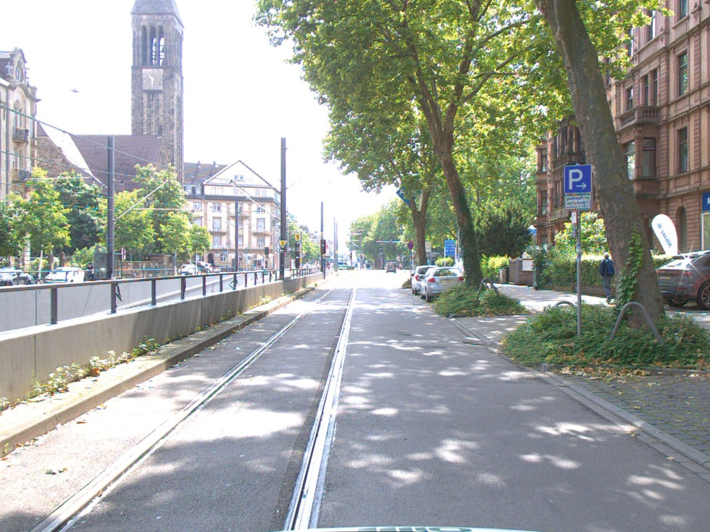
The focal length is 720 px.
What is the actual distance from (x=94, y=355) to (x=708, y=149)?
104 ft

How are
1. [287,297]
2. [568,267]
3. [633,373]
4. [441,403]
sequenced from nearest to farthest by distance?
[441,403], [633,373], [287,297], [568,267]

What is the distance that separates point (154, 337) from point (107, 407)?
4152 mm

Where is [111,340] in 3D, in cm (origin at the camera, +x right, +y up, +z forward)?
(-328, -96, 978)

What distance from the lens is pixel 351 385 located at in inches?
364

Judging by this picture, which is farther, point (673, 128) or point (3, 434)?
point (673, 128)

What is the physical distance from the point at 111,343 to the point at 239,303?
10.2 meters

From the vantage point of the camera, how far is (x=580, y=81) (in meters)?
11.4

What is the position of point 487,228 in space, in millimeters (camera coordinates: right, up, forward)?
(10852, 2919, 58683)

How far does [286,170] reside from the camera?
33185 millimetres

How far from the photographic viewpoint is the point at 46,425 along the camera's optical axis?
6456 mm

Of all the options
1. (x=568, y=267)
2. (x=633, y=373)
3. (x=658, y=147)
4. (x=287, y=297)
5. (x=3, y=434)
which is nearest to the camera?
(x=3, y=434)

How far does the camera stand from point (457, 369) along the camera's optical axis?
35.5 ft

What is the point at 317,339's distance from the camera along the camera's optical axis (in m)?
14.8

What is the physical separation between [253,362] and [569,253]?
26.3 m

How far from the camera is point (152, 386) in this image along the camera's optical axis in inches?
357

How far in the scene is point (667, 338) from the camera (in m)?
10.2

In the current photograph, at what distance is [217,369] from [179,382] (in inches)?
43.3

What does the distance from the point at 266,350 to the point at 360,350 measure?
1764 mm

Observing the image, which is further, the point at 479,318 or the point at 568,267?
the point at 568,267

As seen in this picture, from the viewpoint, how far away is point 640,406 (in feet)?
25.6

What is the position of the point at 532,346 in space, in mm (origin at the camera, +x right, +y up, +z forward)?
(2950, -1282, 11809)

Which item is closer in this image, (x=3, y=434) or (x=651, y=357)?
(x=3, y=434)
